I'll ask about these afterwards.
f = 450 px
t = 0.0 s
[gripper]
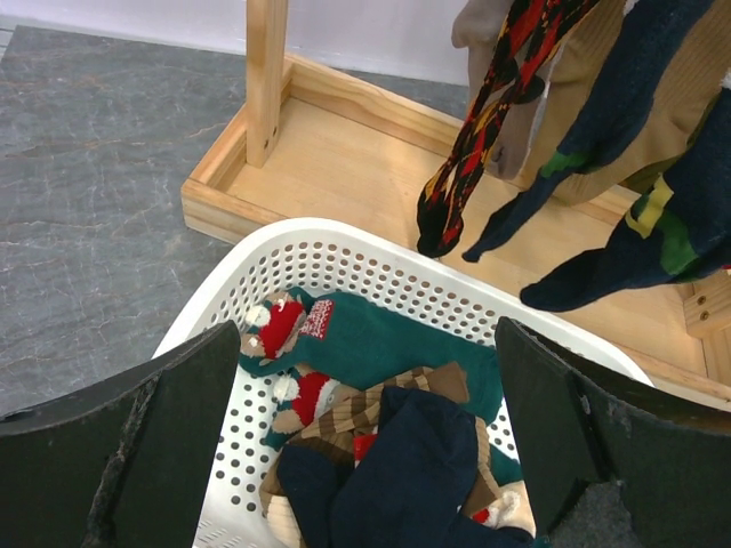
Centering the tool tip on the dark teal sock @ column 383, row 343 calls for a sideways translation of 11 mm to the right.
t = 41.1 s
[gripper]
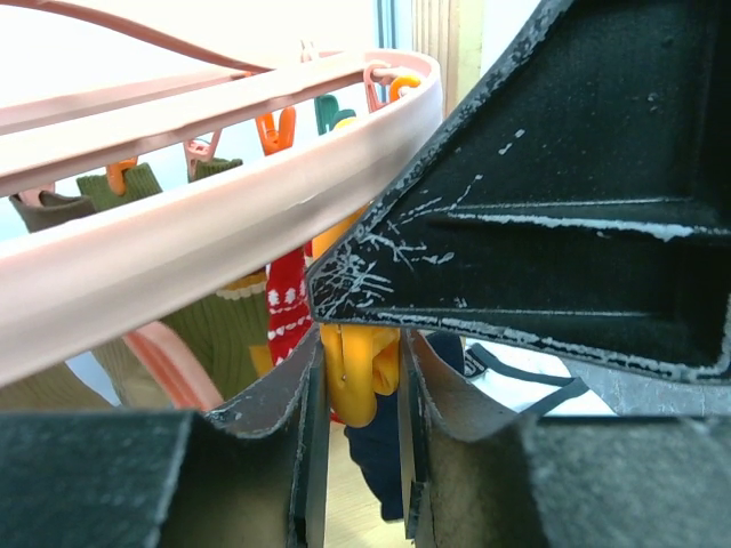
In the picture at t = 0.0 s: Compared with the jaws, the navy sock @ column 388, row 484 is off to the right.
